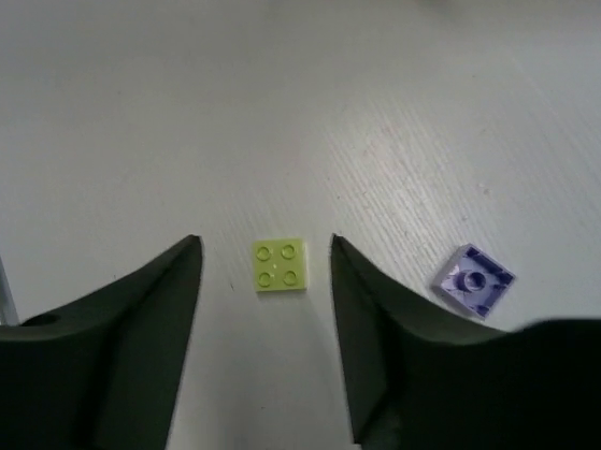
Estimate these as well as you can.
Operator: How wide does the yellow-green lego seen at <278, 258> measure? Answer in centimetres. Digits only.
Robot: 3.2
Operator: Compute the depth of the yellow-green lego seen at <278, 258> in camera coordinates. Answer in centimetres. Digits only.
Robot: 26.6
